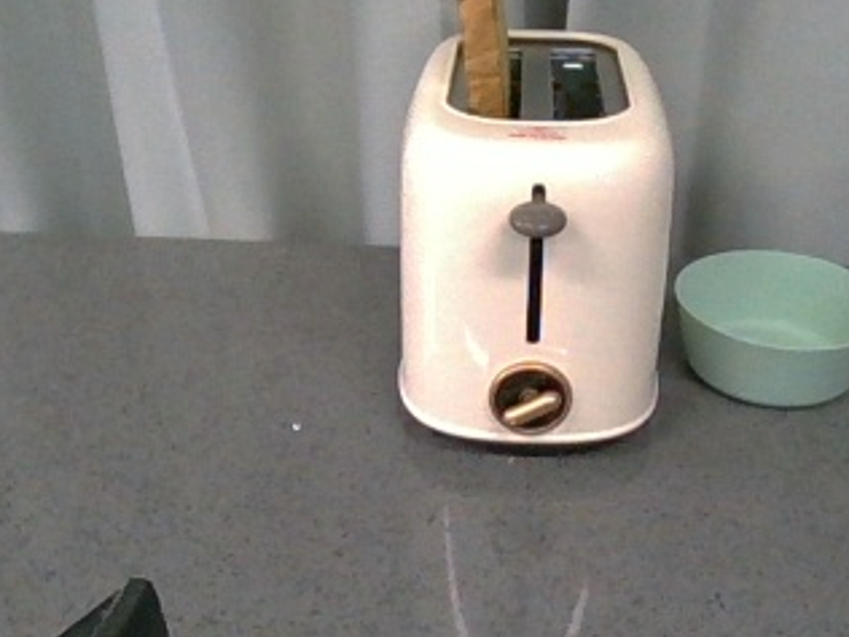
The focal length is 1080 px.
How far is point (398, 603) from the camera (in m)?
0.458
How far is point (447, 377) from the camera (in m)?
0.522
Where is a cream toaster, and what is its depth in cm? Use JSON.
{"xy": [533, 216], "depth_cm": 45.5}
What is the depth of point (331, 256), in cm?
76.7
